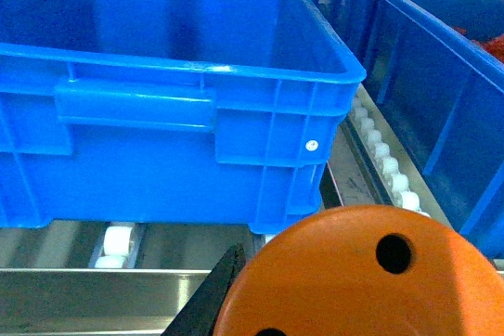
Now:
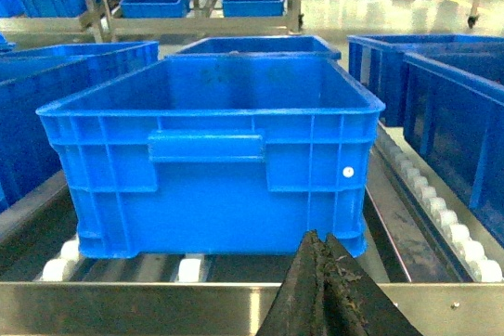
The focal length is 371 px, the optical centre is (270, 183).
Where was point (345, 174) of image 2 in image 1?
[308, 147]
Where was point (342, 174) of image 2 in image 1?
[304, 147]
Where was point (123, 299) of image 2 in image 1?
[32, 287]
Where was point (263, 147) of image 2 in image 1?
[213, 113]
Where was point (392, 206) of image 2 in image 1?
[347, 170]
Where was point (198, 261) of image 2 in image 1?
[128, 230]
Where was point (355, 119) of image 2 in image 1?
[328, 87]
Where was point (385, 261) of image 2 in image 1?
hidden
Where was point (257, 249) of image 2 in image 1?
[199, 221]
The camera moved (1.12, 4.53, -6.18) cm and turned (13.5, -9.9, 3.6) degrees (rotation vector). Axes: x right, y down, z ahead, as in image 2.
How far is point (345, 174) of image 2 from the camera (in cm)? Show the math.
Match in image 1: (308, 147)
Lens distortion: small
With the camera's turn undone = (308, 147) rotated by (-13.5, 9.9, -3.6) degrees = (376, 231)
Disparity in y = 231 - 174 = 57 px
Pixels from centre = 231 - 183 = 48 px
Depth = (focal length * move down - pixels from centre * move ahead) / disparity = (371 * 4.53 - 48 * (-6.18)) / 57 = (1680.63 - (-296.64)) / 57 = 1977.27 / 57 = 34.7 cm
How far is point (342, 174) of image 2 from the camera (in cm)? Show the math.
Match in image 1: (304, 147)
Lens distortion: small
With the camera's turn undone = (304, 147) rotated by (-13.5, 9.9, -3.6) degrees = (371, 231)
Disparity in y = 231 - 174 = 57 px
Pixels from centre = 231 - 183 = 48 px
Depth = (focal length * move down - pixels from centre * move ahead) / disparity = (371 * 4.53 - 48 * (-6.18)) / 57 = (1680.63 - (-296.64)) / 57 = 1977.27 / 57 = 34.7 cm
